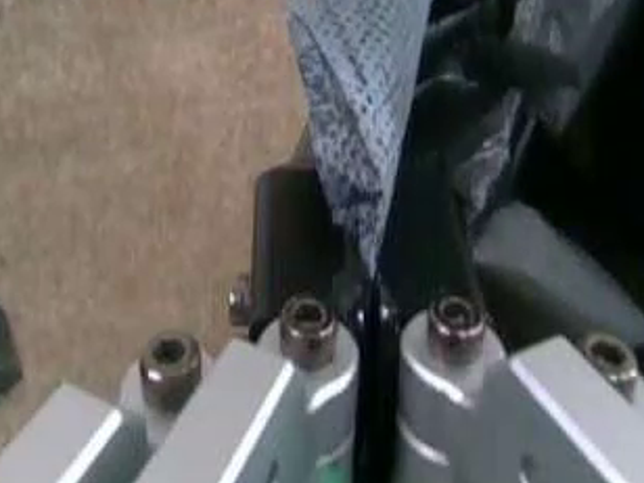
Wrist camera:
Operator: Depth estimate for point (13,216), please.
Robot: About 443 millimetres
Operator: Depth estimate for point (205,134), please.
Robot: About 514 millimetres
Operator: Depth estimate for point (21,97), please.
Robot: About 482 millimetres
